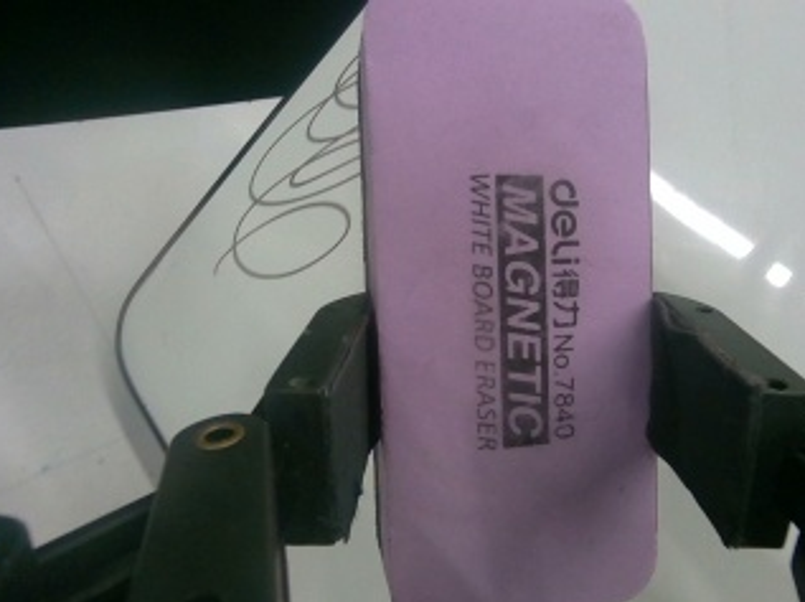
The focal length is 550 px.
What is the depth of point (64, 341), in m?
0.268
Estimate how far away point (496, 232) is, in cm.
8.7
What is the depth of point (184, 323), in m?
0.229
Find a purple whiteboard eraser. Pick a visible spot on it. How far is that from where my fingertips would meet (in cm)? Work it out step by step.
Where the fingertips would meet: pixel (507, 336), depth ≈ 11.2 cm
Purple whiteboard eraser: pixel (504, 82), depth ≈ 8.6 cm
Forward = object depth - fingertip depth = 8.6 - 11.2 = -2.6 cm
Right of the fingertips ≈ -0.3 cm
Down from the fingertips ≈ -4.1 cm
Straight-line distance = √(forward² + right² + down²) = √((-2.6)² + (-0.3)² + (-4.1)²) = 4.9 cm
